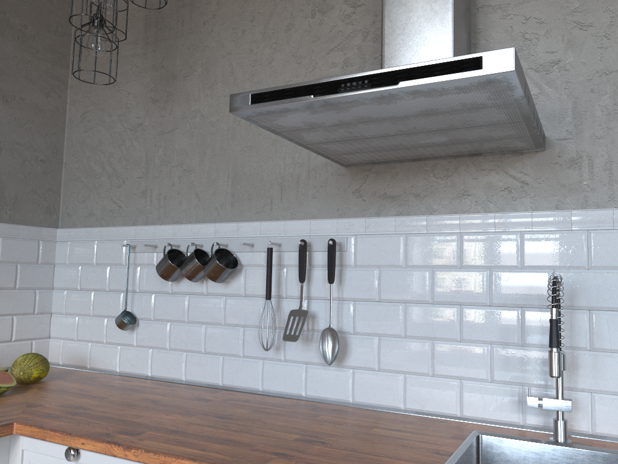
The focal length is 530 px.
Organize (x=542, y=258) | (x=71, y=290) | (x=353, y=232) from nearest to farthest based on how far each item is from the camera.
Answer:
1. (x=542, y=258)
2. (x=353, y=232)
3. (x=71, y=290)

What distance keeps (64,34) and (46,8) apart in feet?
0.47

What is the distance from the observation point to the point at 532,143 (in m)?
1.62

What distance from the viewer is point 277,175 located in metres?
2.16

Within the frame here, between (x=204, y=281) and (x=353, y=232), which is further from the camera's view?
(x=204, y=281)

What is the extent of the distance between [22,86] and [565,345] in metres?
2.60

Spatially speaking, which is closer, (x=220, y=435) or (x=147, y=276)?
(x=220, y=435)

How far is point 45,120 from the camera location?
2.66 metres

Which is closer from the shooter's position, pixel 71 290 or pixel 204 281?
pixel 204 281

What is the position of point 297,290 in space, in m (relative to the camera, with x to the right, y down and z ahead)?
(-0.13, 0.22, 2.02)

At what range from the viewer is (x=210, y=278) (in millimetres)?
2087

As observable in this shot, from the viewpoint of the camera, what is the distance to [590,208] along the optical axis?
1.64 meters

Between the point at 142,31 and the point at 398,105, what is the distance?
5.93ft

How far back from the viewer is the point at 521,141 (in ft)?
5.24

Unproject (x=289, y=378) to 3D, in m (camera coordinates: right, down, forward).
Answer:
(-0.16, 0.55, 2.00)

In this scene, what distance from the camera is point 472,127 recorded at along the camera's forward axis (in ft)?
4.83

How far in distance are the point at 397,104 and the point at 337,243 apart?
0.74 meters

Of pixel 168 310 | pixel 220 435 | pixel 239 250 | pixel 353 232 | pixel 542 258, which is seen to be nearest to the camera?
pixel 220 435

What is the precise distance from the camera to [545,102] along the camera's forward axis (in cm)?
173

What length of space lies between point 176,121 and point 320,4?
83 cm

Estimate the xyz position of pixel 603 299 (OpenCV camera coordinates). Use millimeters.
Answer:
(796, 199, 1566)

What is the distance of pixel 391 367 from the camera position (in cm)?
183

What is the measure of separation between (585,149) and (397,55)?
2.16 ft
